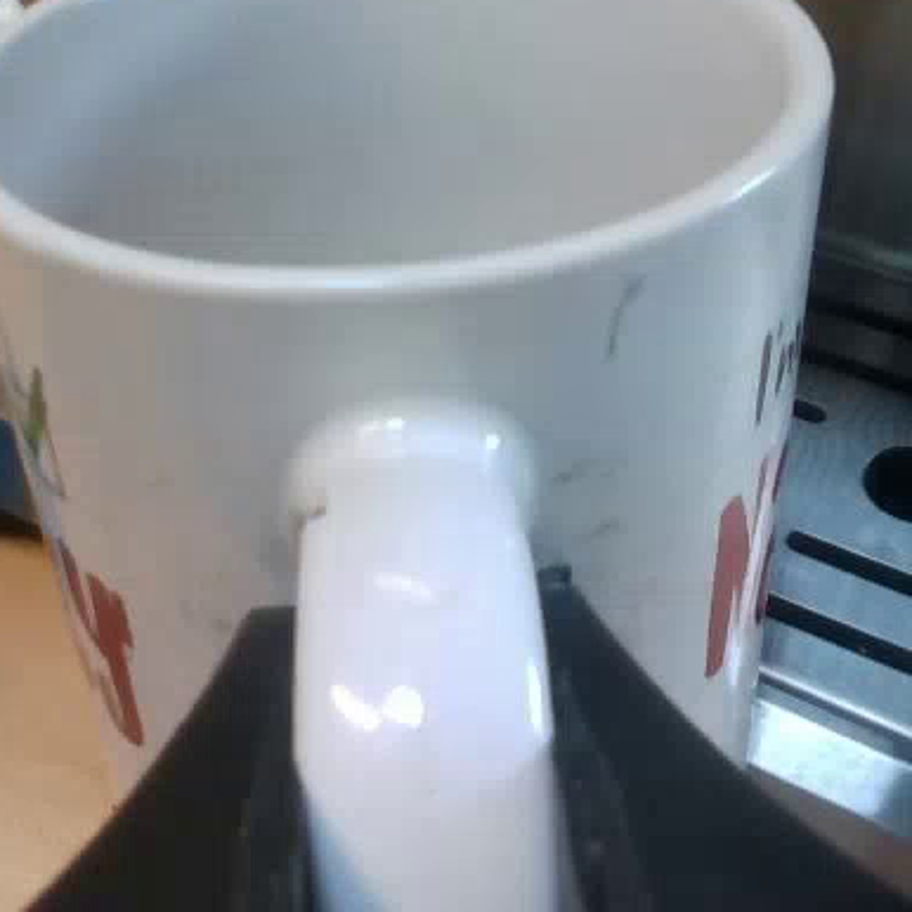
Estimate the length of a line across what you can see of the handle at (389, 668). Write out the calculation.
True size ≈ 1.7 cm
Endpoints: (290, 680), (546, 651)
Size in the image = √((546 - 290)² + (680 - 651)²) = 258 px
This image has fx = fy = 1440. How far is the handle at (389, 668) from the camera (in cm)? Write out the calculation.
Distance = focal length × true size / size in the image = 1440 × 1.7 / 258 = 9.5 cm
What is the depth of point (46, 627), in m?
0.340
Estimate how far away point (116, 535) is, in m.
0.125
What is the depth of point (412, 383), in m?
0.109
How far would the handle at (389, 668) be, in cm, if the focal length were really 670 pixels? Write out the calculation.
Distance = focal length × true size / size in the image = 670 × 1.7 / 258 = 4.4 cm
